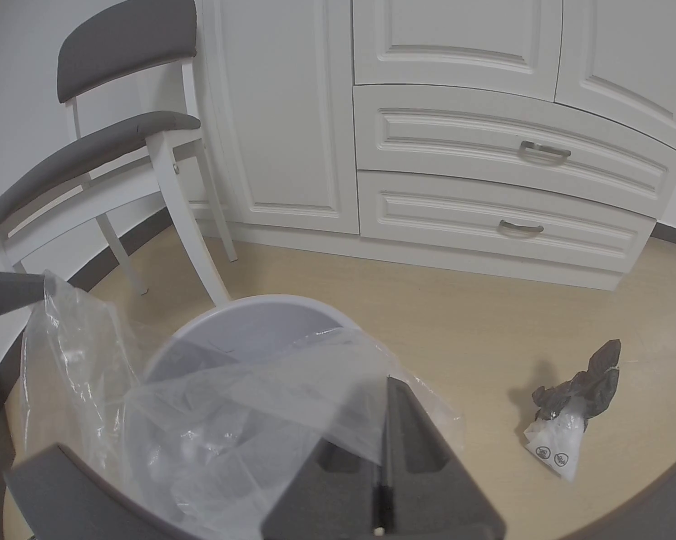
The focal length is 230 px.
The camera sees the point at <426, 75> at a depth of 337 mm.
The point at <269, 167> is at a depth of 594 mm.
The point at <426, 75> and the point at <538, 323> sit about 584 mm from each other.
